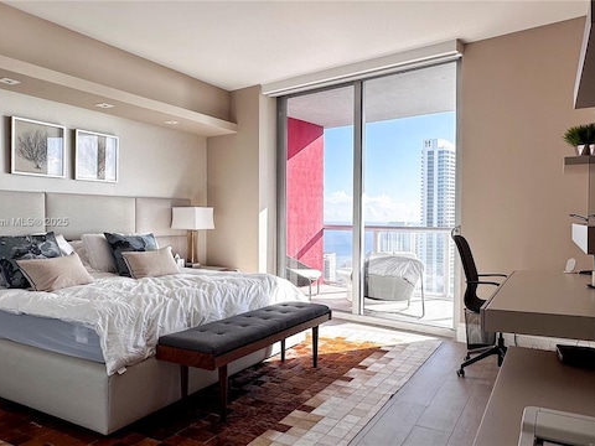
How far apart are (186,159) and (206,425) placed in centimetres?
372

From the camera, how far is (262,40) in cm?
412

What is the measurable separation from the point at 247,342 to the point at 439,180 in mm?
2785

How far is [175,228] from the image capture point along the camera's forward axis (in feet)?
17.2

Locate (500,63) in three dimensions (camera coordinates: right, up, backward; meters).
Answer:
(1.86, 1.46, -3.99)

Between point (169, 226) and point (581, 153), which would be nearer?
point (581, 153)

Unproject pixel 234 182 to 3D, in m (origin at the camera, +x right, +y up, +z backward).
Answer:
(-0.80, 0.52, -5.64)

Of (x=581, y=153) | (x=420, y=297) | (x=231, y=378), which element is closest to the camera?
(x=581, y=153)

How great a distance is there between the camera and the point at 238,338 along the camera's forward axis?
2.62 meters

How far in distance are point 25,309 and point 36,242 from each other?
93 centimetres

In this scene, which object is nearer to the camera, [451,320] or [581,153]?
[581,153]

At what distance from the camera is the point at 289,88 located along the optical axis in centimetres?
525

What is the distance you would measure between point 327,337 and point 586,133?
9.30ft

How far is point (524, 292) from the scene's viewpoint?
1617 mm

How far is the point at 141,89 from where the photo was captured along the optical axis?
15.2 feet

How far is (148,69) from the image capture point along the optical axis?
4705mm

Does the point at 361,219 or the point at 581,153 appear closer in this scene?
the point at 581,153

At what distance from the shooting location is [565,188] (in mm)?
3685

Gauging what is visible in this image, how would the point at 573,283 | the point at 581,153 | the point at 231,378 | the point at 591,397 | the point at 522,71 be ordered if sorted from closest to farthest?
1. the point at 591,397
2. the point at 573,283
3. the point at 581,153
4. the point at 231,378
5. the point at 522,71

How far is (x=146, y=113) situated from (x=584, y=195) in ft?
13.6

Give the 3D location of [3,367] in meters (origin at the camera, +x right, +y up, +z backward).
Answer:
(-1.82, -0.89, -2.76)

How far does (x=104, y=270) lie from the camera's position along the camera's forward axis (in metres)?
4.10

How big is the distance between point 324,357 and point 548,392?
2.61 meters
